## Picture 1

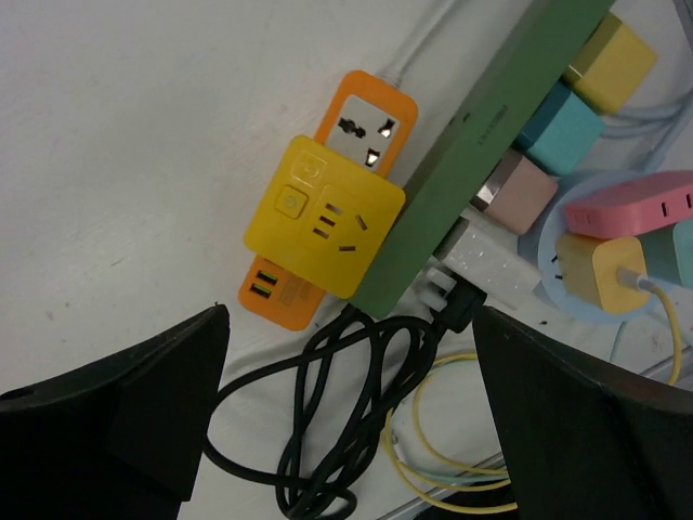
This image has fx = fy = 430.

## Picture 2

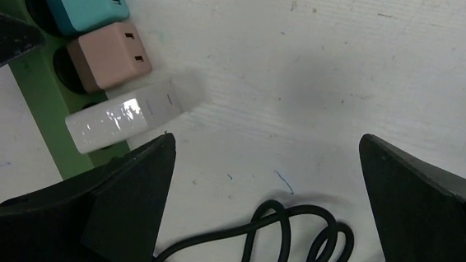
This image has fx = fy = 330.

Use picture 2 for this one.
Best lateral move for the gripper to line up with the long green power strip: left.
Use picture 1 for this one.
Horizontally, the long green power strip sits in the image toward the right.
